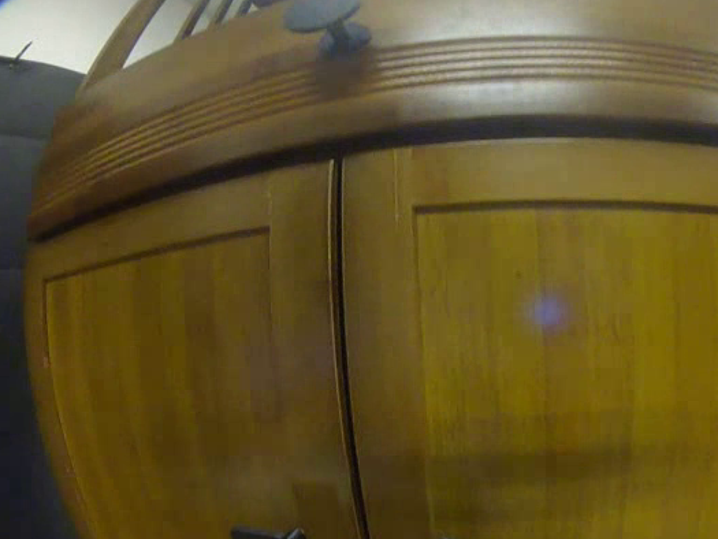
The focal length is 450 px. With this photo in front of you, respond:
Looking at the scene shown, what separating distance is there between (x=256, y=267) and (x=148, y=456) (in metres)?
0.152

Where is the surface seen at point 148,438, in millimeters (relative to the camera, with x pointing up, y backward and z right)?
(-103, -228, -135)

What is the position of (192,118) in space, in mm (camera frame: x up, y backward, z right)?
(102, -228, -100)

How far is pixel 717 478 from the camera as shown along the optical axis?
12.3cm

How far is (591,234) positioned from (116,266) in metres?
0.255

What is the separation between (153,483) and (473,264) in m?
0.240

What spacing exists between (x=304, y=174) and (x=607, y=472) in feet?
0.668

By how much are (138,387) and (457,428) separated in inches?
7.34

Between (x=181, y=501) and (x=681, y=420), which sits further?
(x=181, y=501)

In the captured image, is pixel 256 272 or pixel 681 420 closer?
pixel 681 420

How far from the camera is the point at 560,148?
16.3 centimetres

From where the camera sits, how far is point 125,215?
0.244 m

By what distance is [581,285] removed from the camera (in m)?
0.155

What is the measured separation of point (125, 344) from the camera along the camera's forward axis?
236 mm

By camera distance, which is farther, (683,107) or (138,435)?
(138,435)

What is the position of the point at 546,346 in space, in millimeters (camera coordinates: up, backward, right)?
(-33, -158, 73)

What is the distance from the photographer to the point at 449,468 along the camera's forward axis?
16.6 centimetres

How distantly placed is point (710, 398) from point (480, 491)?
11.3 cm

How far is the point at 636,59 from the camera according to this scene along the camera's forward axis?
15.3 cm

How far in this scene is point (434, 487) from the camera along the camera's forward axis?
167 mm

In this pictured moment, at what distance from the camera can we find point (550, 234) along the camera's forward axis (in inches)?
6.36
